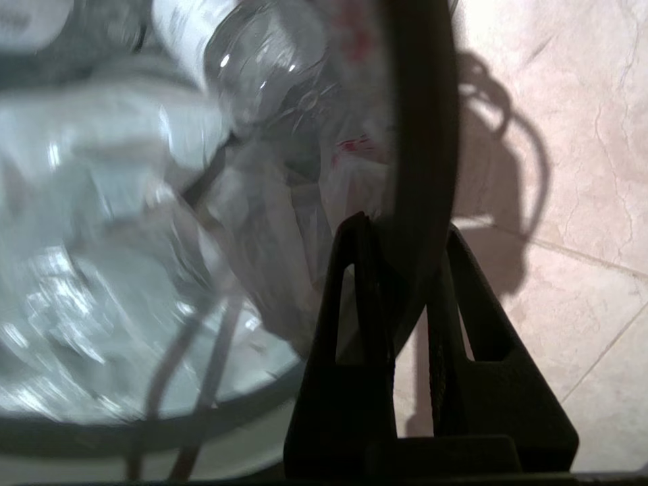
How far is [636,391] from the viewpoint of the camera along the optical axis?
486 millimetres

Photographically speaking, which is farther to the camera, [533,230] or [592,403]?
[592,403]

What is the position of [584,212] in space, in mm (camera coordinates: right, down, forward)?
(242, -29, 381)

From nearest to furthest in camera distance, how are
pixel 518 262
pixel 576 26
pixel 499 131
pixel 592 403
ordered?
pixel 576 26 → pixel 499 131 → pixel 518 262 → pixel 592 403

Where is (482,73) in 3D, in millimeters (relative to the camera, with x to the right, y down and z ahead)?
(126, -135, 333)

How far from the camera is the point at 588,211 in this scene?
0.38 meters

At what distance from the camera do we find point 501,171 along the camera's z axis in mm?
372

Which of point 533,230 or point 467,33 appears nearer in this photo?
point 467,33

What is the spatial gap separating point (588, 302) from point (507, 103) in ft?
0.77

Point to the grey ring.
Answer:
[420, 135]

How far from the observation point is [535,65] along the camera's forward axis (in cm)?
32.4

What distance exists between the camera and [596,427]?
52.5 cm

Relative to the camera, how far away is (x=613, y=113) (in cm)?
33.2

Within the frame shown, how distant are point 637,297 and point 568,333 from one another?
0.258 feet

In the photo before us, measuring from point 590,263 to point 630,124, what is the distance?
0.14m

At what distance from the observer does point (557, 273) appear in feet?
1.37

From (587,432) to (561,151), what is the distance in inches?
15.66

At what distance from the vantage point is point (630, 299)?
422 mm
